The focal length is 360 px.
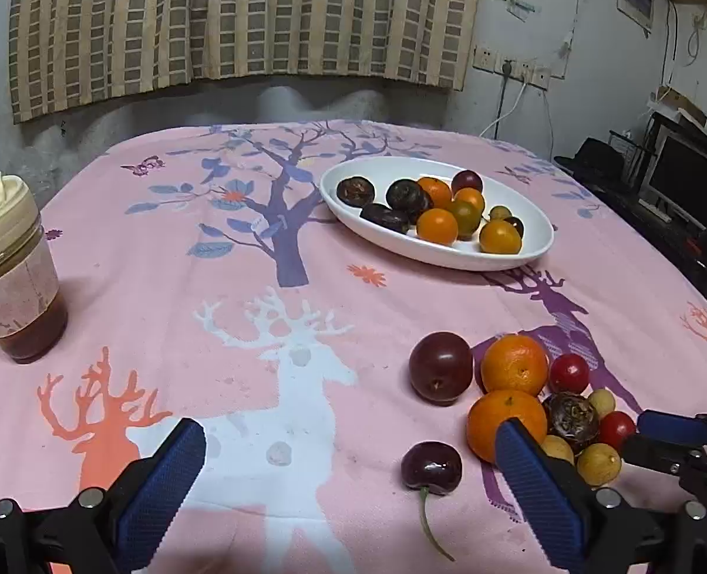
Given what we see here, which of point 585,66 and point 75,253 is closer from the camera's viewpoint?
point 75,253

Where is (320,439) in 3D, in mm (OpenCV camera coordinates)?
(-17, 78, 174)

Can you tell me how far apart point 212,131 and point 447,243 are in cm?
51.1

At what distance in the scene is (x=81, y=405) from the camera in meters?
0.163

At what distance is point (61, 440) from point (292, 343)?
0.526 feet

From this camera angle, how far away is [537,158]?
69.8 centimetres

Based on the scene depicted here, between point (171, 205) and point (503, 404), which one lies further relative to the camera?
point (171, 205)

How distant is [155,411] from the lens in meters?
0.171

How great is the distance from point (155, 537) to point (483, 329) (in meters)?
0.241

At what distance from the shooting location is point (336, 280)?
0.922 ft

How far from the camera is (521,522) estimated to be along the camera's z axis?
14.0 centimetres

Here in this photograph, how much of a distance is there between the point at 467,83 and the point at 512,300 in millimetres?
1082

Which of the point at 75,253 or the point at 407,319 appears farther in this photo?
the point at 75,253

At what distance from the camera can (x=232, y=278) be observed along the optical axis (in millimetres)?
274

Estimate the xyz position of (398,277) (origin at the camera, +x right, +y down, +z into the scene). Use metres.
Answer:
(0.037, -0.008, 0.294)

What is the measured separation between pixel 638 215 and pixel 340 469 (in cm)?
123.4

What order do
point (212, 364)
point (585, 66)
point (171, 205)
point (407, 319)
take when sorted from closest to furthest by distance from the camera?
point (212, 364) → point (407, 319) → point (171, 205) → point (585, 66)

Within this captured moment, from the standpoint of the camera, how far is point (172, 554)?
0.112 metres

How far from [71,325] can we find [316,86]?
101.0cm

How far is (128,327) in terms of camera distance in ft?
0.716

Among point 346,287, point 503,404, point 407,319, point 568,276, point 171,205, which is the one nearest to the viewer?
point 503,404

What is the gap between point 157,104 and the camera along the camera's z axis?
88.2cm

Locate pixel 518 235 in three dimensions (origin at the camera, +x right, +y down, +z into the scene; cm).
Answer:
(15.5, -5.2, 31.5)
